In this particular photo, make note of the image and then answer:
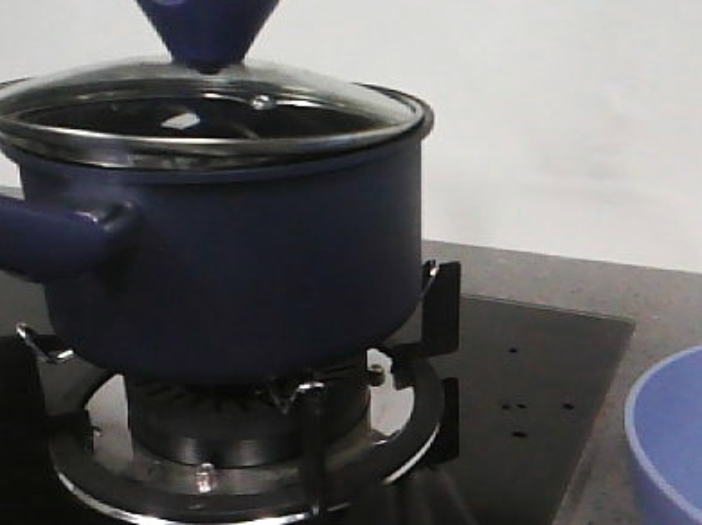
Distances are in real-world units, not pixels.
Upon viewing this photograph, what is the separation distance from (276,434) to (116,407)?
92mm

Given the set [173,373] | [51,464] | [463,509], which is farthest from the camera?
[51,464]

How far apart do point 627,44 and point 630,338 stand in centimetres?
19.7

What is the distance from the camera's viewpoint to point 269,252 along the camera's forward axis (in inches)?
12.14

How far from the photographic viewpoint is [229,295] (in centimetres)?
31.1

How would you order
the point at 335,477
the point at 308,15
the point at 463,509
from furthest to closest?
the point at 308,15, the point at 335,477, the point at 463,509

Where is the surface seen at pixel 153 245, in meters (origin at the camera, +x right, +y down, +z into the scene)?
(-0.067, -0.006, 0.305)

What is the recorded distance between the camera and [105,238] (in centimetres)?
29.4

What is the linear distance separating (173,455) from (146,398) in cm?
2.7

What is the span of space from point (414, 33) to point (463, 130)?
7.4 centimetres

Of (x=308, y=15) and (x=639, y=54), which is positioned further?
(x=308, y=15)

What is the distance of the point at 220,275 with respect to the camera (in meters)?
0.308

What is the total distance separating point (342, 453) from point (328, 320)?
0.244 feet

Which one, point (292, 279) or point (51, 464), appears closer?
point (292, 279)

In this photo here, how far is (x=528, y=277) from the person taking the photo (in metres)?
0.583

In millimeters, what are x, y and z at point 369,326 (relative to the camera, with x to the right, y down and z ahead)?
(7, 25, 343)

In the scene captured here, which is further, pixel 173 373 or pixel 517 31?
pixel 517 31

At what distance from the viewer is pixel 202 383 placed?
32.9 cm

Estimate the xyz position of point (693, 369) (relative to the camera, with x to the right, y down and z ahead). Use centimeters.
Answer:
(12.8, 4.0, 32.1)

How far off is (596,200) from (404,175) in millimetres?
301

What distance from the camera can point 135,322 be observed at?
320 mm

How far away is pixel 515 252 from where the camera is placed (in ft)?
2.060

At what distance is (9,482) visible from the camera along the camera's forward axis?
15.01 inches
